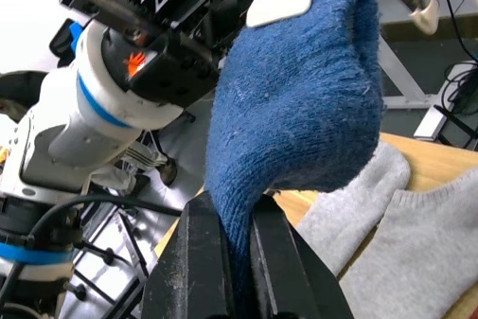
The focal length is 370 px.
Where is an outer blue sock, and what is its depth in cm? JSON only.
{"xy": [298, 108], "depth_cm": 8.2}
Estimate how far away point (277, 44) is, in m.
0.10
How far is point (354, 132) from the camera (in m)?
0.08
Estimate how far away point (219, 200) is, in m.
0.08
